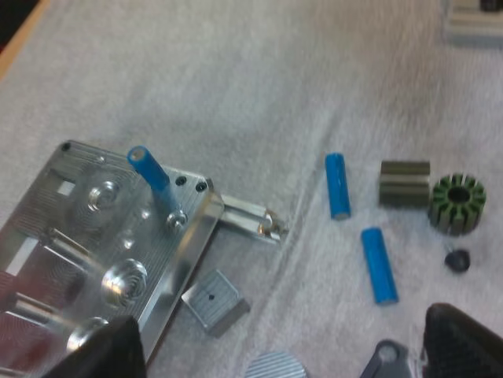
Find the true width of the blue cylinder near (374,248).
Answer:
Approx. 1.7 cm.
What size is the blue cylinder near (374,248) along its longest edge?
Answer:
Approx. 6.4 cm.
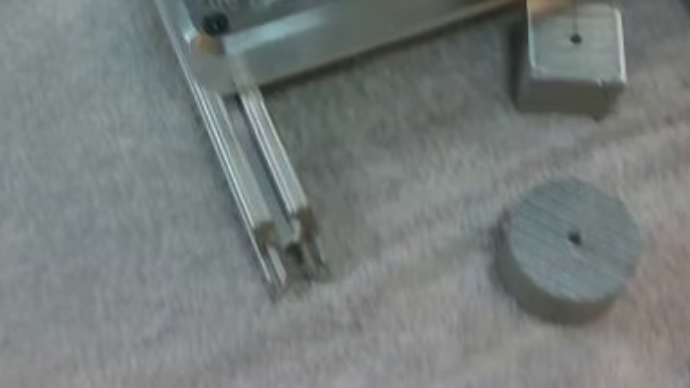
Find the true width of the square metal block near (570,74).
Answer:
Approx. 4.1 cm.
